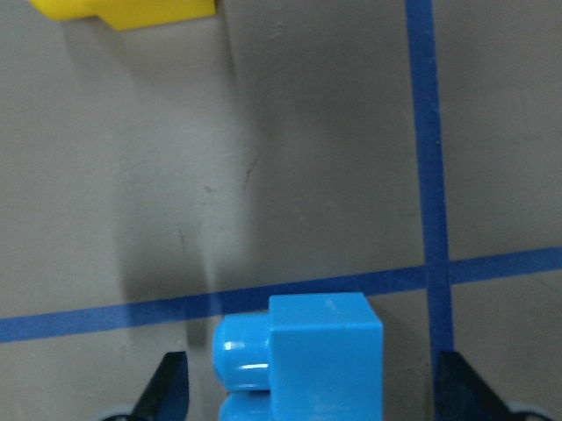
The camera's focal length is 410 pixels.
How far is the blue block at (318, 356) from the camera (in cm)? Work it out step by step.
Actual size ≈ 5.8 cm
Endpoints: (213, 356), (381, 356)
Size in the image = 381 - 213 = 168 px
Depth = focal length · actual size / size in the image = 410 · 5.8 / 168 = 14.2 cm
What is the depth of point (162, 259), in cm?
16.2
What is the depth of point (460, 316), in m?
0.169
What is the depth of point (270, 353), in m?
0.136
